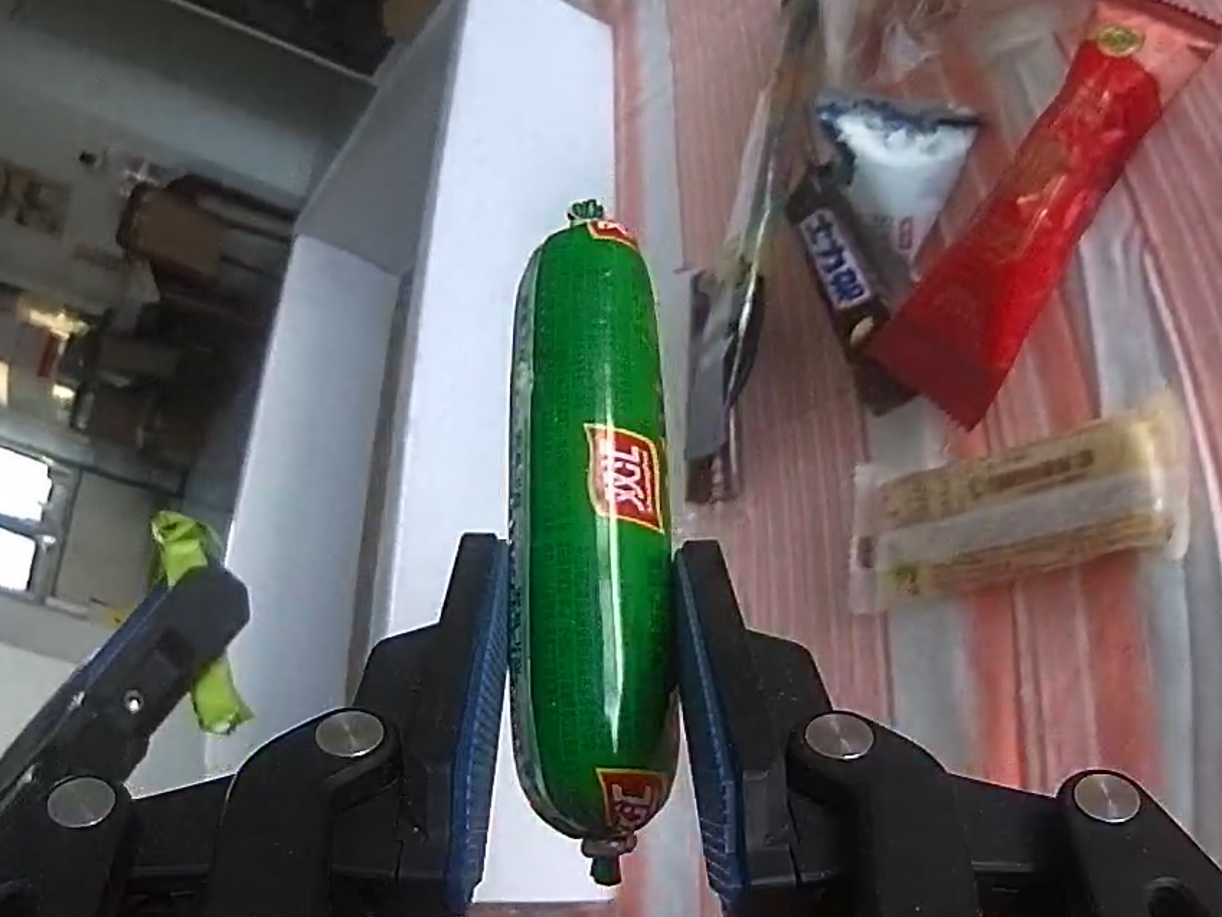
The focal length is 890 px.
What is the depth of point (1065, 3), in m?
0.24
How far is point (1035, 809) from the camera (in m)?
0.07
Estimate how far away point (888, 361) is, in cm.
23.9
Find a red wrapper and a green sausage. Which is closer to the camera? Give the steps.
Red wrapper: at (954, 339), depth ≈ 22.2 cm
Green sausage: at (594, 685), depth ≈ 9.8 cm
Depths: 9.8 < 22.2
Answer: green sausage
